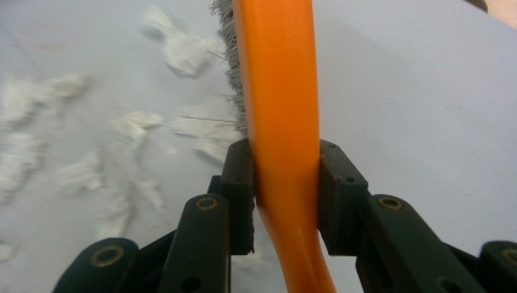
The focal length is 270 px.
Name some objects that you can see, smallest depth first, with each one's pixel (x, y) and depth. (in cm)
- crumpled white paper: [255, 258]; 17.4 cm
- crumpled white paper: [112, 221]; 18.5 cm
- crumpled white paper: [85, 173]; 18.9 cm
- crumpled white paper: [148, 189]; 19.2 cm
- crumpled white paper: [134, 126]; 20.0 cm
- crumpled white paper: [23, 153]; 20.2 cm
- crumpled white paper: [211, 122]; 20.2 cm
- crumpled white paper: [184, 53]; 21.8 cm

